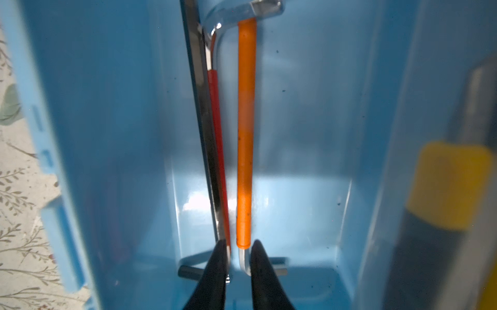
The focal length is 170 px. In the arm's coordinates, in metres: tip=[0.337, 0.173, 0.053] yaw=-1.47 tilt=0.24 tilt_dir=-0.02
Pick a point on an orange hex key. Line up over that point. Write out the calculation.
Orange hex key: pixel (246, 134)
Spot straight below the gripper: (236, 211)
Error right in the image: about 0.008 m
Error up in the image: about 0.055 m
Image right, in the arm's axes = (cos(yaw), sin(yaw)) = (cos(-1.47), sin(-1.47)) = (0.101, -0.995)
Image up, in the arm's axes = (-sin(yaw), cos(yaw)) = (0.995, 0.101)
Move = error right * image right + error up * image up = 0.008 * (0.101, -0.995) + 0.055 * (0.995, 0.101) = (0.056, -0.002) m
New position = tip + move = (0.337, 0.173) + (0.056, -0.002) = (0.393, 0.171) m
Length of the move = sqrt(0.056^2 + (-0.002)^2) = 0.056 m
Lined up already (within 0.02 m)? 0.056 >= 0.02, so no
